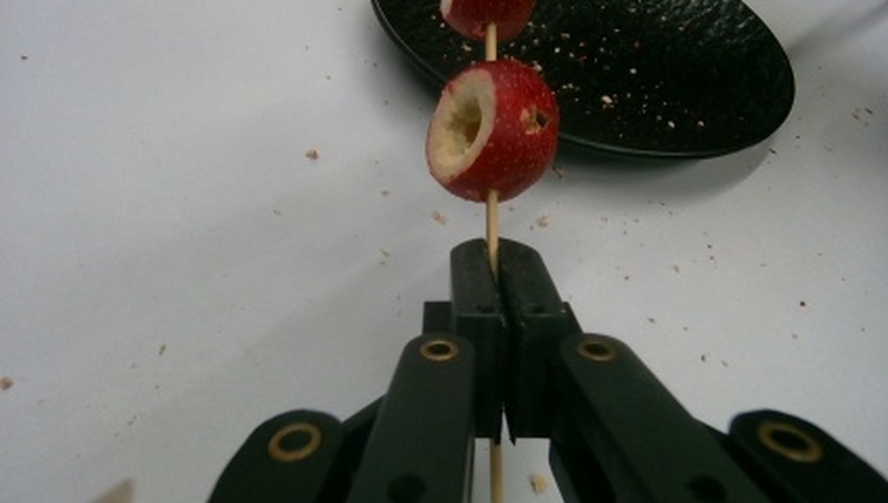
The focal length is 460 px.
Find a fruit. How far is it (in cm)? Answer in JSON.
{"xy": [491, 141], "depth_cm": 8.0}
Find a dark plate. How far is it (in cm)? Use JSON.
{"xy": [667, 70], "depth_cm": 22.5}
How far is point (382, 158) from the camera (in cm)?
17.5
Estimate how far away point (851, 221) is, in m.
0.20
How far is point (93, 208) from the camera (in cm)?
14.5
